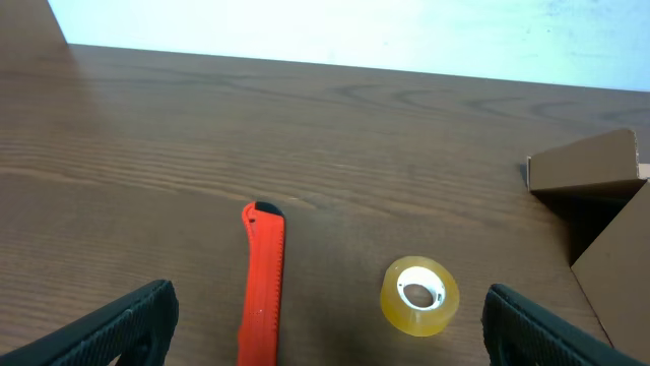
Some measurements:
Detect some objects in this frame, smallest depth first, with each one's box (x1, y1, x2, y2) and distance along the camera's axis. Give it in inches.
clear tape roll: [381, 256, 460, 337]; 8.7 in
brown cardboard box: [527, 129, 650, 363]; 9.1 in
red box cutter: [238, 202, 285, 366]; 11.0 in

